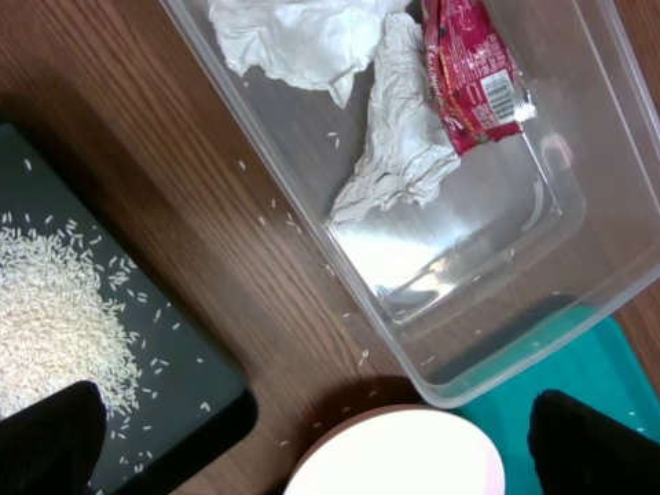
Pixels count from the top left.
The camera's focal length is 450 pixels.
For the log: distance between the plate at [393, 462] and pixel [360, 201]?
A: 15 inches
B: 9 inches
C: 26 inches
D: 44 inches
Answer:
B
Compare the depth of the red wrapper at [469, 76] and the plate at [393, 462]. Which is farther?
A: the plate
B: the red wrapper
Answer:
A
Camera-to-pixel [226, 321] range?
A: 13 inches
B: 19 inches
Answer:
A
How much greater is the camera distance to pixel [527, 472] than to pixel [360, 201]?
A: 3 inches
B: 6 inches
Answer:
A
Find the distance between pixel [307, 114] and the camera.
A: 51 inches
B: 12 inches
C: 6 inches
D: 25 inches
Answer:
B
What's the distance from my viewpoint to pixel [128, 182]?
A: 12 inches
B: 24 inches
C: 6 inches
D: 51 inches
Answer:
A
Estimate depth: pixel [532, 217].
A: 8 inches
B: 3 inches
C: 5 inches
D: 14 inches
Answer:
D
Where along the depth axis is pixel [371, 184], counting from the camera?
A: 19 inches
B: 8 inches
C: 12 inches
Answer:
C
